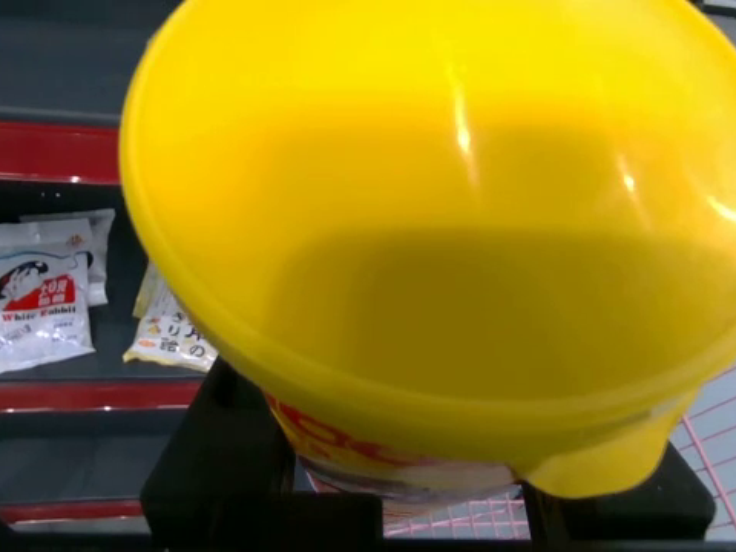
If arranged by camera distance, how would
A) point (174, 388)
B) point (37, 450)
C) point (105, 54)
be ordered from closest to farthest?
point (105, 54), point (174, 388), point (37, 450)

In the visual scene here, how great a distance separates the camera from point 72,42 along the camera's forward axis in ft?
1.352

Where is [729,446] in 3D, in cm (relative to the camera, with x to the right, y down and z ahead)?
(96.6, 45.8, 137.4)

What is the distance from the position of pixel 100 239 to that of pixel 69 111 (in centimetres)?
46.0

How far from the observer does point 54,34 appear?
0.415m

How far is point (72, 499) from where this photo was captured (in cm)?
92.2

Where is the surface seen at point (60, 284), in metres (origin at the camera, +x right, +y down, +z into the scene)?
(-0.426, 0.012, 0.685)

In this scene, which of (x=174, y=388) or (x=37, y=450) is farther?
(x=37, y=450)

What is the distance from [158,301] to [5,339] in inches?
7.68

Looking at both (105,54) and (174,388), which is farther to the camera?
(174,388)

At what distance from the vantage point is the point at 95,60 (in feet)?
1.310

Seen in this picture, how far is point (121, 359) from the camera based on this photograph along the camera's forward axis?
68.0cm

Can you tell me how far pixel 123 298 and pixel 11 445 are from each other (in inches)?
19.49

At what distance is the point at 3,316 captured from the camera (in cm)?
65.6

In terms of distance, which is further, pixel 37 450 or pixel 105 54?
pixel 37 450

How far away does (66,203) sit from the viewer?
0.790m

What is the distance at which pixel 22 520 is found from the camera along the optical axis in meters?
0.914

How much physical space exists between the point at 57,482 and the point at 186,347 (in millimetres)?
510

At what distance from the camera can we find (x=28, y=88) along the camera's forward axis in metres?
0.360

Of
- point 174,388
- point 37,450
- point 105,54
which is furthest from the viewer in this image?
point 37,450

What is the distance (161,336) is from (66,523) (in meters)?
0.544

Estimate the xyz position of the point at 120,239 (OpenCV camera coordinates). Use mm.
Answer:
(-395, -57, 791)

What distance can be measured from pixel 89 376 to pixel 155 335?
0.098 meters
